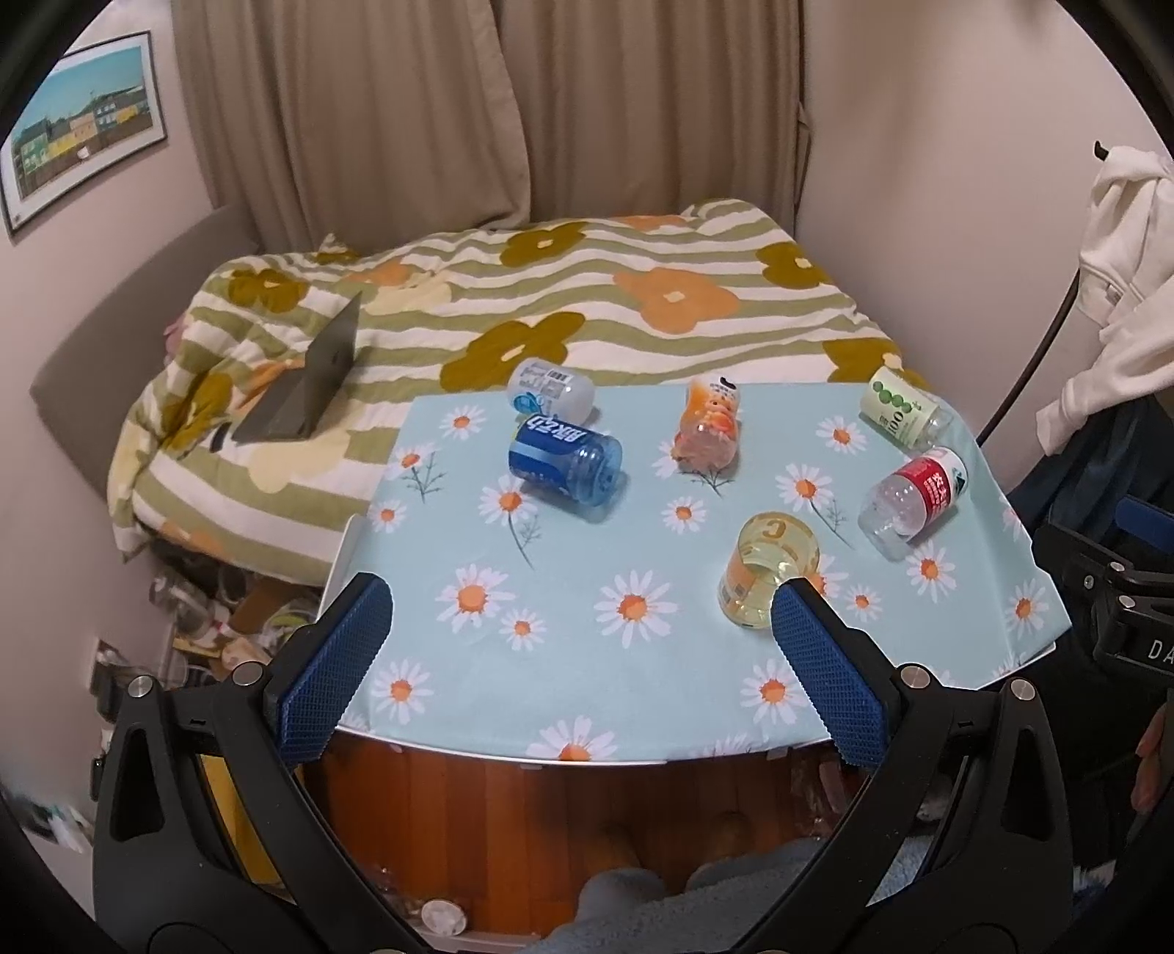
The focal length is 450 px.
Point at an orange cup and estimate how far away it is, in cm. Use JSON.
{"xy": [709, 433], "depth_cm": 39.5}
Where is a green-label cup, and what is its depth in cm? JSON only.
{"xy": [906, 408], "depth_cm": 40.2}
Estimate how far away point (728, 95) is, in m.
1.185
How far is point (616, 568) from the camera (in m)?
0.371
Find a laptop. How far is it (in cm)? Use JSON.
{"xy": [307, 389], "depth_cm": 72.7}
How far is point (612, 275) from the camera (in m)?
1.018
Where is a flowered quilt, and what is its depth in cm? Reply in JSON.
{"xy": [588, 293], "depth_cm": 96.9}
